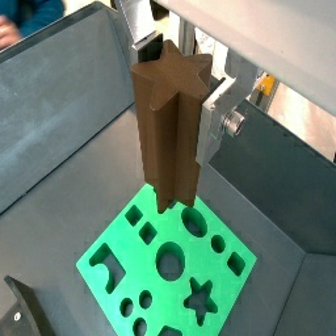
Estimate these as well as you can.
<question>How far from the camera would you say pixel (281,159) is, in cm?</question>
<answer>I'd estimate 37.6 centimeters.</answer>
<question>Report the depth value at the peg at (168,125). Give it in cm.</question>
<answer>Roughly 12.4 centimeters.</answer>
<question>I'd like to know the distance between the peg at (168,125) and pixel (25,171). Give it in cm.</question>
<answer>Estimated: 47.0 centimeters.</answer>
<question>Based on this photo, what's the distance between pixel (297,133) and the block at (230,289), in cm?</question>
<answer>40.2 centimeters or so.</answer>
<question>From where this photo was taken, how far away is pixel (25,171), in cm?</question>
<answer>Roughly 46.6 centimeters.</answer>
<question>Work out how far pixel (225,219) is from the camera's viewpoint. Give it in cm.</question>
<answer>About 44.8 centimeters.</answer>
